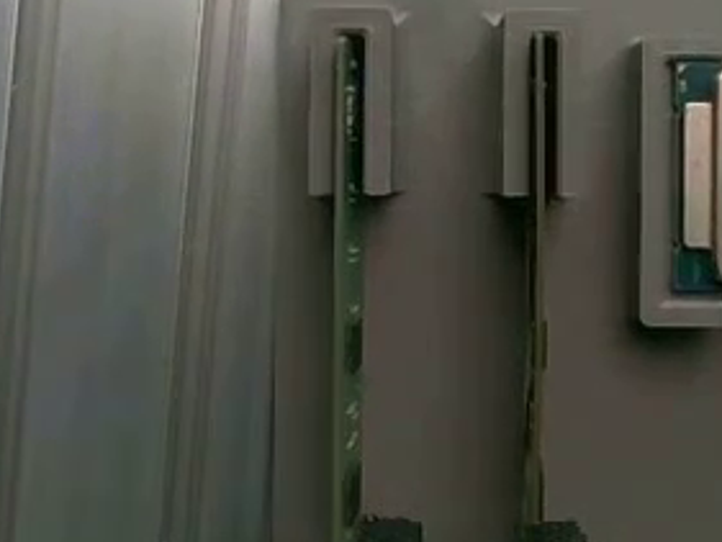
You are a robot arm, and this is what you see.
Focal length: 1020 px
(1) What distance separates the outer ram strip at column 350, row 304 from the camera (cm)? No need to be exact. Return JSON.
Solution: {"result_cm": 20}
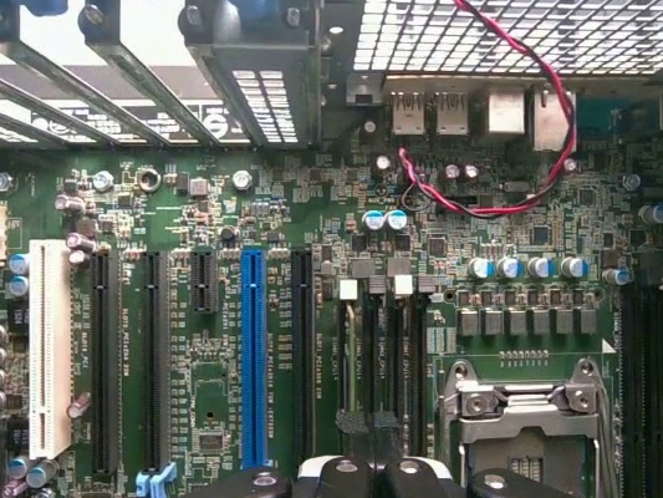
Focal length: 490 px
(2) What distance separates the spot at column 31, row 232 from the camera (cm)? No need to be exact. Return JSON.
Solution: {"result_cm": 21}
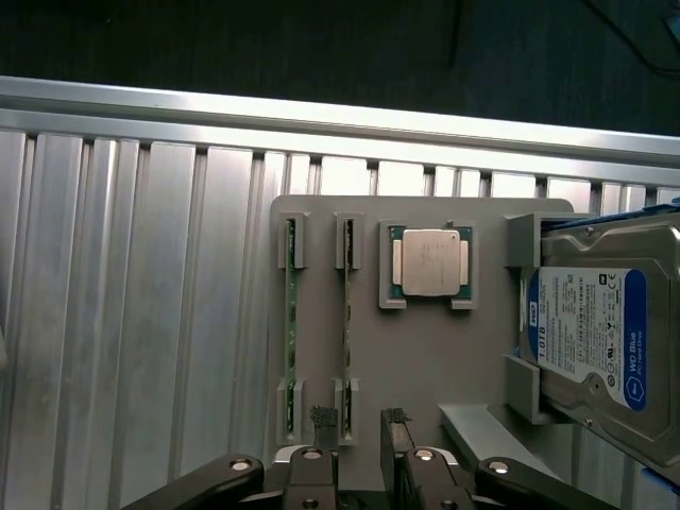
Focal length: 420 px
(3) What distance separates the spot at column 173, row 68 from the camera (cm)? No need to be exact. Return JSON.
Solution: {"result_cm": 114}
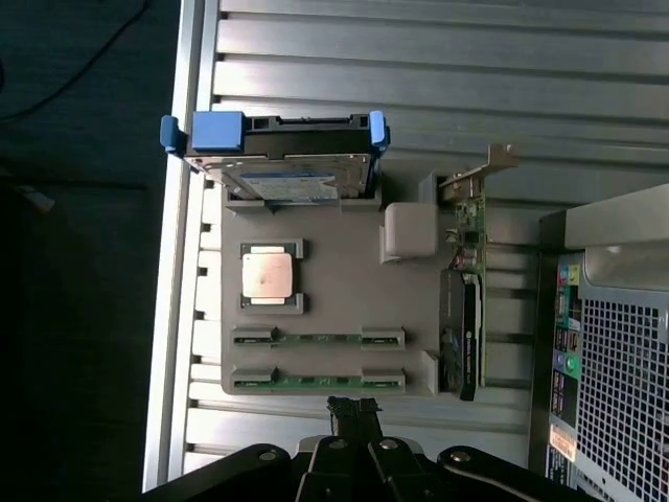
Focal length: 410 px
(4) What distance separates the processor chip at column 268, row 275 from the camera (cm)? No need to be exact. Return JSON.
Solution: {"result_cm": 35}
